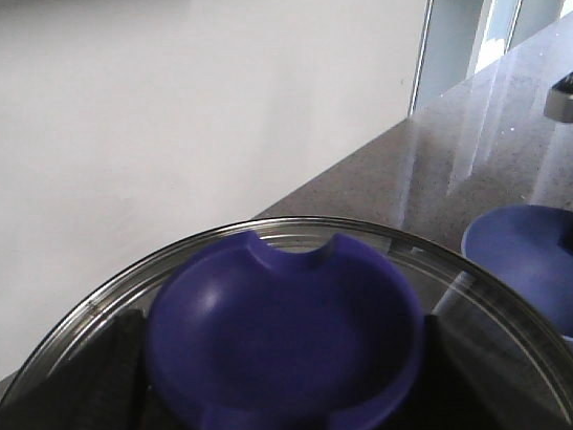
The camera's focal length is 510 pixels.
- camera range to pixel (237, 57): 45.8 centimetres.
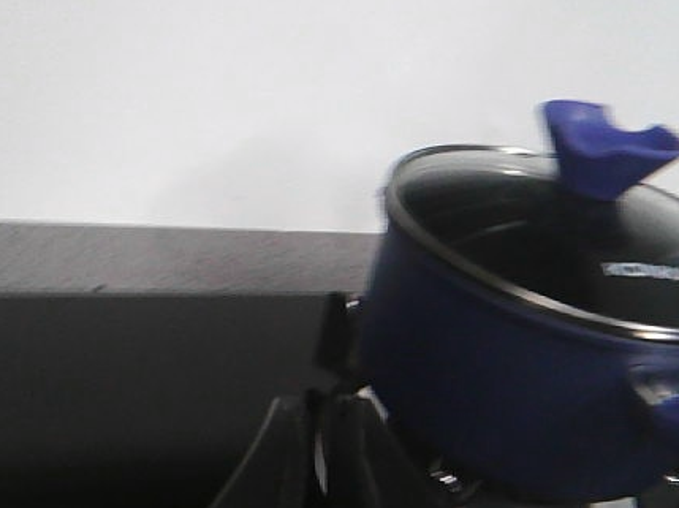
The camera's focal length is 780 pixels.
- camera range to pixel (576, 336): 26.9 centimetres.
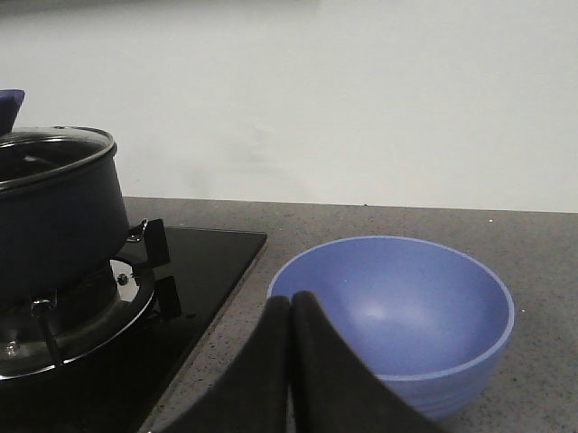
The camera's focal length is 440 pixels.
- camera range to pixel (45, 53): 59.7 centimetres.
